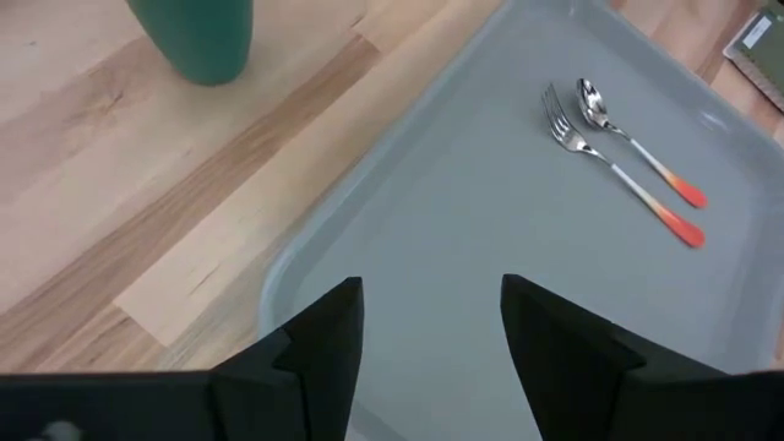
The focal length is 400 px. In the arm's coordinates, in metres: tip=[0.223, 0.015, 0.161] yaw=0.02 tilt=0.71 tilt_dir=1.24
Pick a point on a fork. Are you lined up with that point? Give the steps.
Fork: at (565, 132)
Where the gripper would land if lowered vertically: (340, 328)
Error right in the image ≈ 0.198 m
Error up in the image ≈ 0.173 m
Image right, in the arm's axes = (cos(yaw), sin(yaw)) = (cos(0.02), sin(0.02)) = (1.000, 0.020)
Image up, in the arm's axes = (-sin(yaw), cos(yaw)) = (-0.020, 1.000)
Move = error right × image right + error up × image up = 0.198 × (1.000, 0.020) + 0.173 × (-0.020, 1.000) = (0.195, 0.177) m
Target = tip + move = (0.223, 0.015) + (0.195, 0.177) = (0.418, 0.192) m
Distance to move = √(0.195² + 0.177²) = 0.263 m
Lined up (within 0.02 m)? 0.263 ≥ 0.02, so no
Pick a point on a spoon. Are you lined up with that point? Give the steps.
Spoon: at (589, 98)
Where the gripper would land if lowered vertically: (340, 328)
Error right in the image ≈ 0.221 m
Error up in the image ≈ 0.207 m
Image right, in the arm's axes = (cos(yaw), sin(yaw)) = (cos(0.02), sin(0.02)) = (1.000, 0.020)
Image up, in the arm's axes = (-sin(yaw), cos(yaw)) = (-0.020, 1.000)
Move = error right × image right + error up × image up = 0.221 × (1.000, 0.020) + 0.207 × (-0.020, 1.000) = (0.217, 0.211) m
Target = tip + move = (0.223, 0.015) + (0.217, 0.211) = (0.440, 0.226) m
Distance to move = √(0.217² + 0.211²) = 0.303 m
Lined up (within 0.02 m)? 0.303 ≥ 0.02, so no
